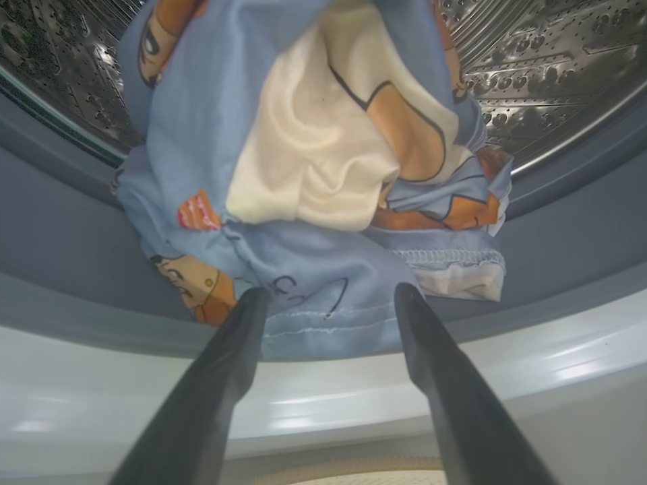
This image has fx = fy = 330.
(1) Which one is farther, camera-wise: the spot at column 241, row 109 or the spot at column 443, row 283?
Solution: the spot at column 443, row 283
(2) Compare the spot at column 218, row 108 with the spot at column 15, row 106: which one is closer to the camera?
Solution: the spot at column 218, row 108
(3) Give me the range from the camera to the spot at column 7, row 436.
Solution: 0.150 meters
(4) Report the point-to-point distance between the spot at column 241, row 109 and the spot at column 15, row 106.
Solution: 0.121 meters
(5) How far does the camera sit from the spot at column 622, row 100?
Solution: 0.155 meters
